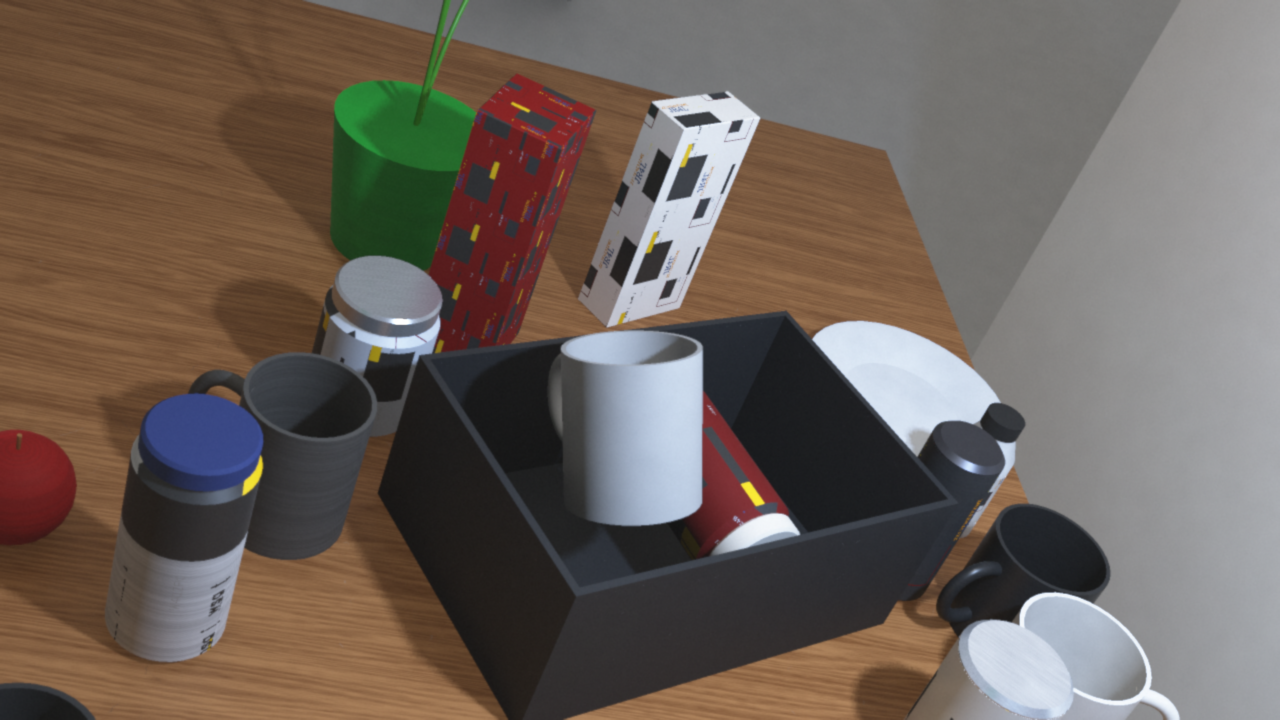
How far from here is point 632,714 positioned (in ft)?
2.970

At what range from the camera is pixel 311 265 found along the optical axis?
1147 mm

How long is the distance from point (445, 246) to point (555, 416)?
0.171 m

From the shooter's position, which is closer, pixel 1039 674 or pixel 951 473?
pixel 1039 674

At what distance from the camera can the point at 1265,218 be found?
4.476ft

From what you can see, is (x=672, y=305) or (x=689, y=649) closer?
(x=689, y=649)

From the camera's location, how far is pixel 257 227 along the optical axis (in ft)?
3.814

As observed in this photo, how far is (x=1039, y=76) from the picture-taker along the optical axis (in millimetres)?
3705

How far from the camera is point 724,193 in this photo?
119.3cm

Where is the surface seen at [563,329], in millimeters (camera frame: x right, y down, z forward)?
(-61, -24, 1188)

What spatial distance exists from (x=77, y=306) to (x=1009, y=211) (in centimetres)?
233.9

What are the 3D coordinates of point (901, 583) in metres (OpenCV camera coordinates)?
(0.177, 0.151, 1.011)

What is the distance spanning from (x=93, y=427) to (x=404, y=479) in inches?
7.84

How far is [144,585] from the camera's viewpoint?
2.575 ft

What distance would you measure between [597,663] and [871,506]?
0.858ft

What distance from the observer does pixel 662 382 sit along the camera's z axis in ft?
2.838

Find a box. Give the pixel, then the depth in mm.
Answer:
[505,211], 1026 mm

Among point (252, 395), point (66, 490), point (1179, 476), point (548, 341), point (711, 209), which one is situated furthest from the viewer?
point (1179, 476)
